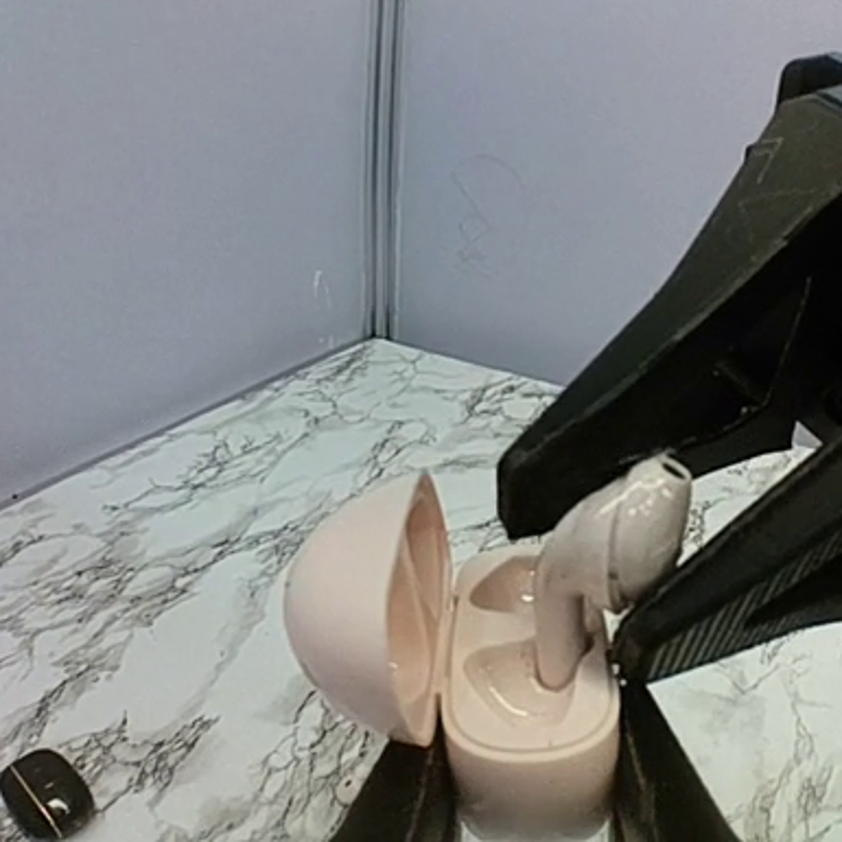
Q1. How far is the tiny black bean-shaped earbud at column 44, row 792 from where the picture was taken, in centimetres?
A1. 26.5 centimetres or so.

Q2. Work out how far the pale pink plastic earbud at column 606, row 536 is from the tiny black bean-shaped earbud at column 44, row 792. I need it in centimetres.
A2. I get 37.5 centimetres.

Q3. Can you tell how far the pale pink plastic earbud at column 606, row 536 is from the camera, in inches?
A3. Roughly 3.1 inches from the viewpoint.

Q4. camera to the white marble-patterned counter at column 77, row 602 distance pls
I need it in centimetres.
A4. 42.9 centimetres from the camera.

